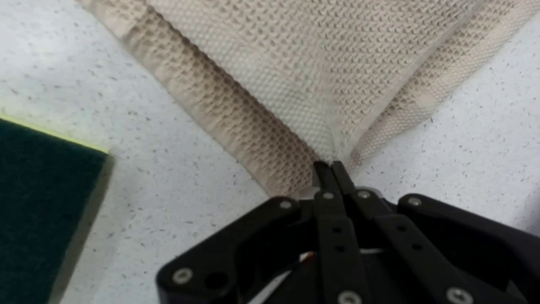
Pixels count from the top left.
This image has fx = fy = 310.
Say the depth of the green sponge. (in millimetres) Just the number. 148
